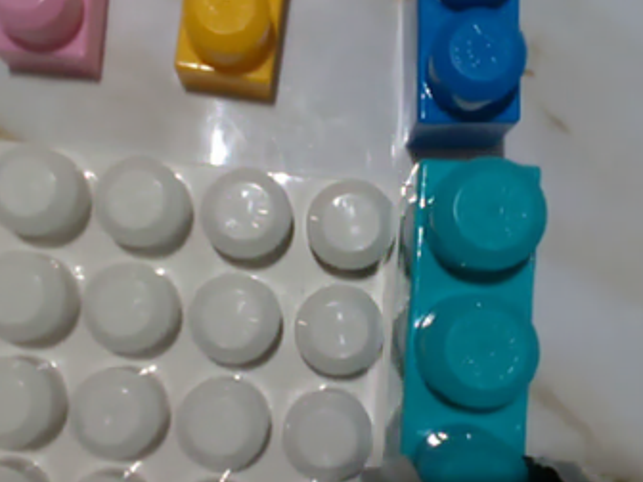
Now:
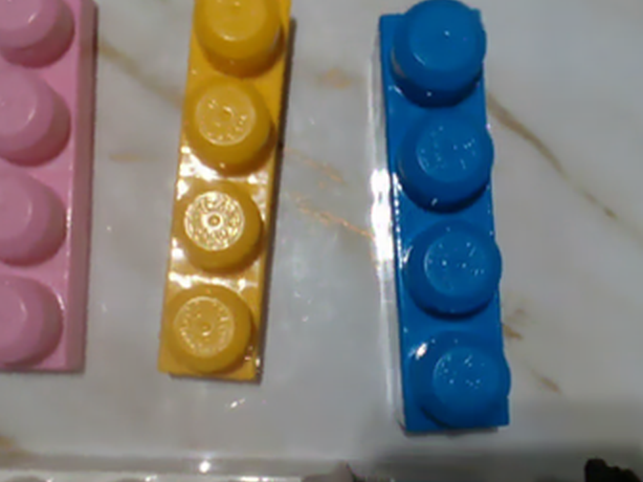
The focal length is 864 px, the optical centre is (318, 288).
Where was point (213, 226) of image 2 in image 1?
out of view
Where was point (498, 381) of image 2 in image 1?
[513, 54]
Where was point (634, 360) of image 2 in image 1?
[642, 101]
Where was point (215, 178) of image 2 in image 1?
out of view
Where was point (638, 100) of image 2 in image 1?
out of view
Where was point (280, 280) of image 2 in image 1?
[299, 2]
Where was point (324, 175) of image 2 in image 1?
out of view
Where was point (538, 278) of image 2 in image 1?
[553, 16]
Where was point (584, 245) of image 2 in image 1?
out of view
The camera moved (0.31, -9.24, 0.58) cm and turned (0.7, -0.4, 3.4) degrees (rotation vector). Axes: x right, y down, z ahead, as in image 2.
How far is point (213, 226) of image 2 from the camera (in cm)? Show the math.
In image 1: out of view, so can't triangulate
Estimated depth ≈ 26.0 cm
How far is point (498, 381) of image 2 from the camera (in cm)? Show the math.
In image 1: (513, 54)
Lens distortion: small
With the camera's turn undone = (513, 54) rotated by (-0.7, 0.4, -3.4) degrees = (505, 54)
Shift in y = 54 - 381 = -327 px
Pixels from centre = 54 - 288 = -234 px
Depth = (focal length * move down - pixels from centre * move ahead) / shift = (864 * (-9.24) - (-234) * 0.58) / (-327) = (-7983.36 - (-135.72)) / (-327) = -7847.64 / (-327) = 24.0 cm
